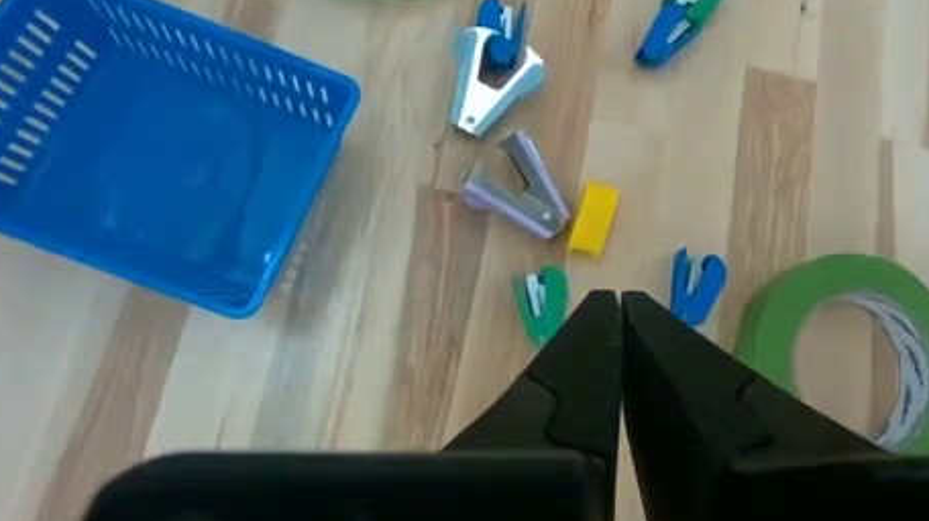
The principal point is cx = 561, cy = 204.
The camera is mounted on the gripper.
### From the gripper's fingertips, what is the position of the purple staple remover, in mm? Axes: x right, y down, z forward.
(-22, -17, 227)

